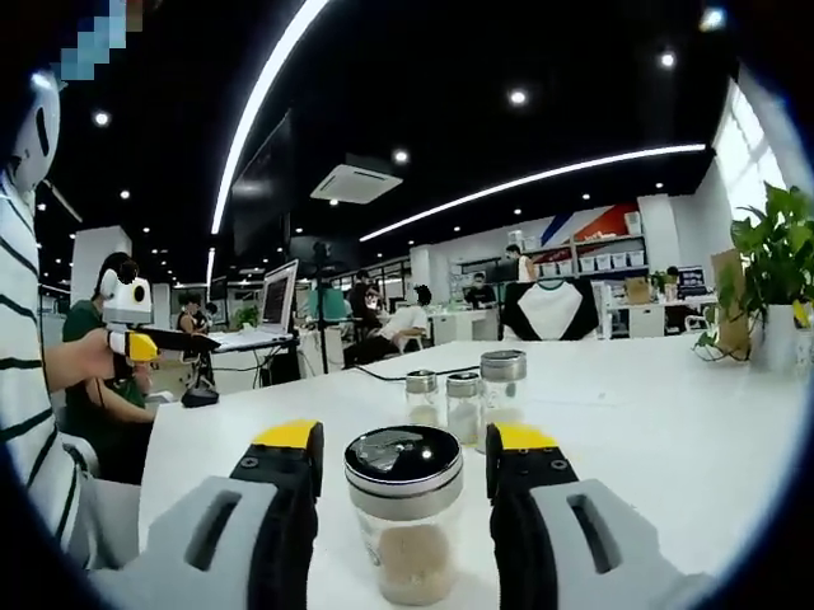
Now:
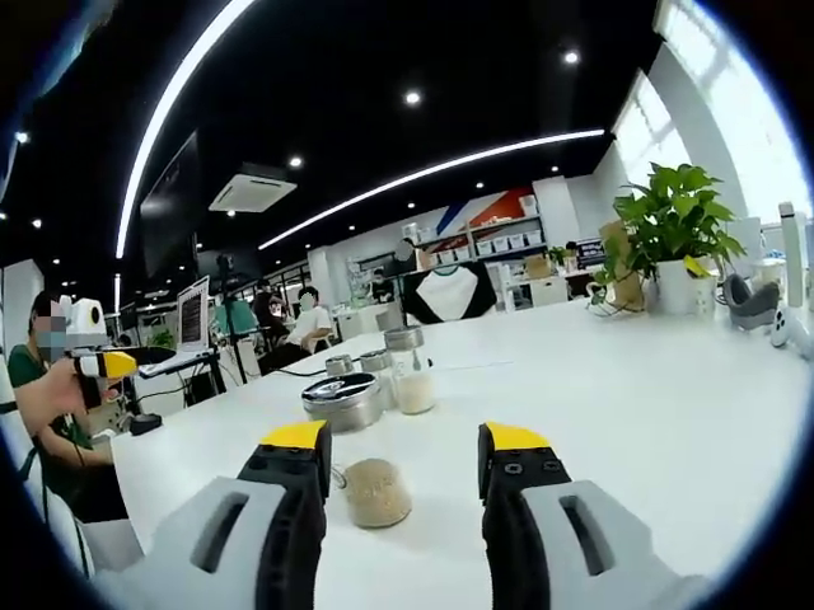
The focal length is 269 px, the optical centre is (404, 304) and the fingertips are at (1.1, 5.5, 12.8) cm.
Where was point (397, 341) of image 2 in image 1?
[495, 369]
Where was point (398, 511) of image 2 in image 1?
[437, 595]
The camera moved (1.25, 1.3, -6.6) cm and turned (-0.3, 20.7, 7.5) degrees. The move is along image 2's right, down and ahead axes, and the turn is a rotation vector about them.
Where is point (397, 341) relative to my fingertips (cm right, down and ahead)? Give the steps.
Match in image 1: (495, 369)
Lens distortion: too large to triangulate
Depth ≈ 35.6 cm
Right of the camera = (x - centre x) × depth / focal length = (397 - 404) × 35.6 / 269 = -0.9 cm
Down from the camera = (y - centre y) × depth / focal length = (341 - 304) × 35.6 / 269 = 4.9 cm
From the fingertips = (right, down, depth) - fingertips = (-0.9, 4.9, 35.6) - (1.1, 5.5, 12.8) = (-2.0, -0.6, 22.8) cm
Between the fingers? no
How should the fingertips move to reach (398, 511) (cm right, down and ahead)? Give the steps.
Match in image 1: (437, 595)
Lens distortion: too large to triangulate
Depth ≈ 16.0 cm
Right of the camera ≈ -0.4 cm
Down from the camera ≈ 15.8 cm
From the fingertips = (right, down, depth) - fingertips = (-0.4, 15.8, 16.0) - (1.1, 5.5, 12.8) = (-1.5, 10.3, 3.2) cm
Between the fingers? no
